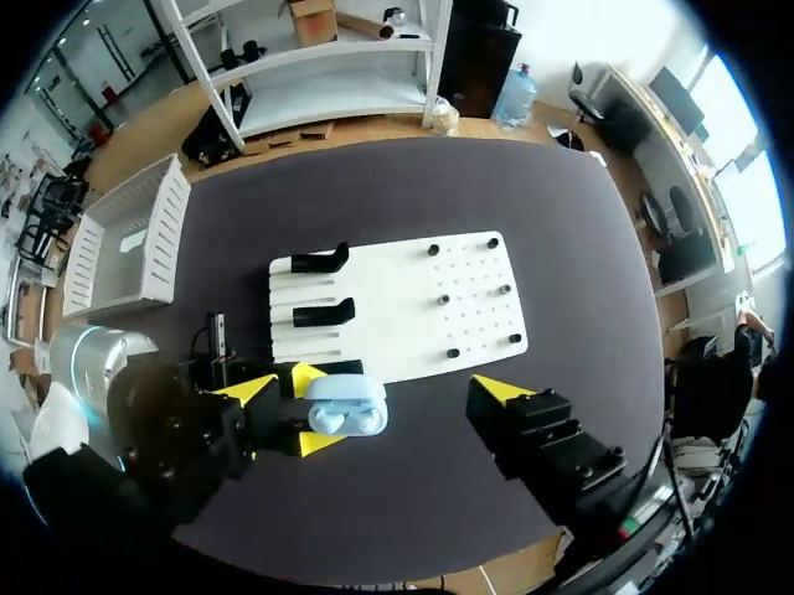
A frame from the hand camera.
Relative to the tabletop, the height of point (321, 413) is 133mm.
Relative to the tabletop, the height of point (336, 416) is 134mm.
